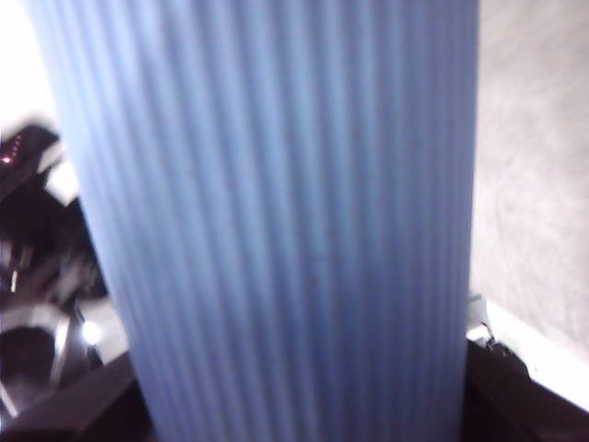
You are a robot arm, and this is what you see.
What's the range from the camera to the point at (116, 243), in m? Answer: Somewhere near 0.064 m.
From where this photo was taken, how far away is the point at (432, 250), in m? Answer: Somewhere near 0.063 m.
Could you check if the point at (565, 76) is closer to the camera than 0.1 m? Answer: No.
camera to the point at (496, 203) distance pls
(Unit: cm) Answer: The point at (496, 203) sits about 33.7 cm away.
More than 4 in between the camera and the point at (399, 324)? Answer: No.
